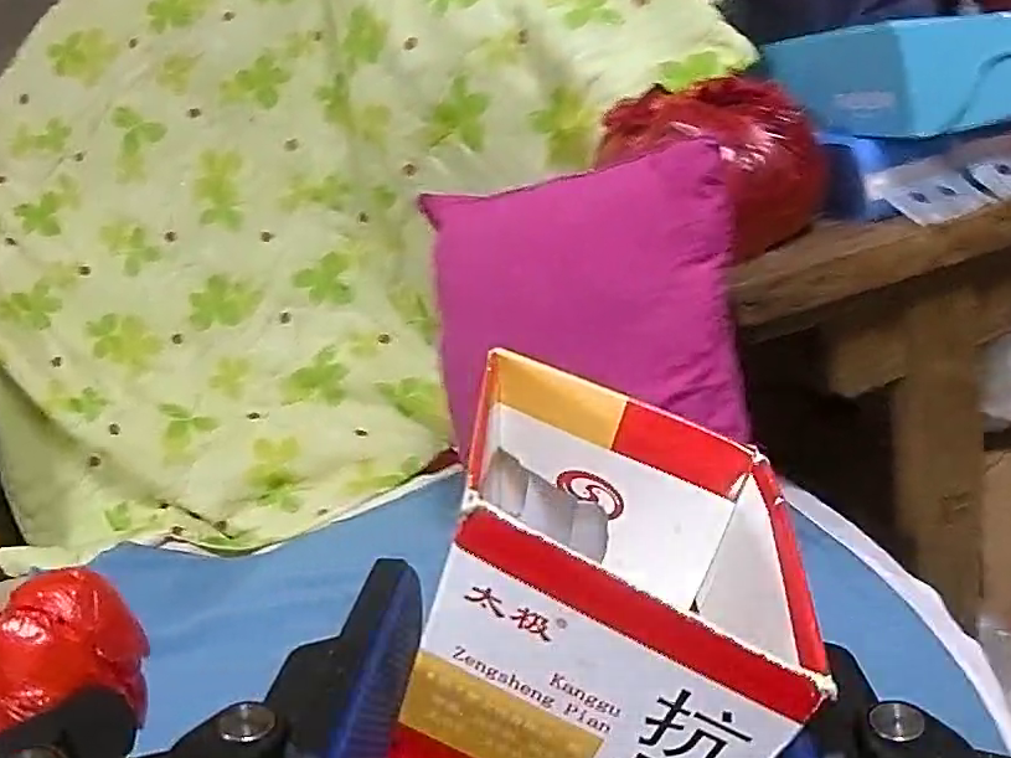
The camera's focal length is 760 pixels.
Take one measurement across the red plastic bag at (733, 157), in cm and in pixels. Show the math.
True size ≈ 19.8 cm
Edge pixels: (642, 94), (815, 214)
Apparent size = sqrt((815 - 642)^2 + (214 - 94)^2) = 211 px
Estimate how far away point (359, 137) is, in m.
1.14
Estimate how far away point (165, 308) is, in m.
1.20
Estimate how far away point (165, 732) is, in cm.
64.9
